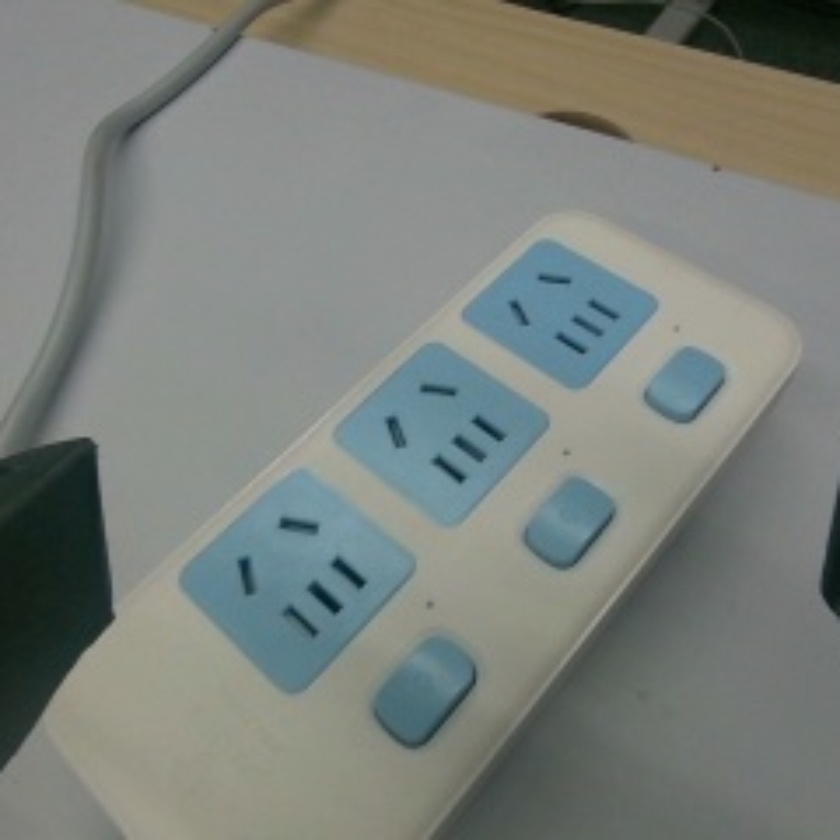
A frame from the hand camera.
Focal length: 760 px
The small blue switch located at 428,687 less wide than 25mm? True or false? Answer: true
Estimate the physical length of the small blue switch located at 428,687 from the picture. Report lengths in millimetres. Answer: 19mm
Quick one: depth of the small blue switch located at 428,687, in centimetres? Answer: 13.2cm
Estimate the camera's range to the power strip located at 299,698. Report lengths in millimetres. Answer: 133mm
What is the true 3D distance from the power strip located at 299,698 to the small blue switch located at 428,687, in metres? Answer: 0.023m
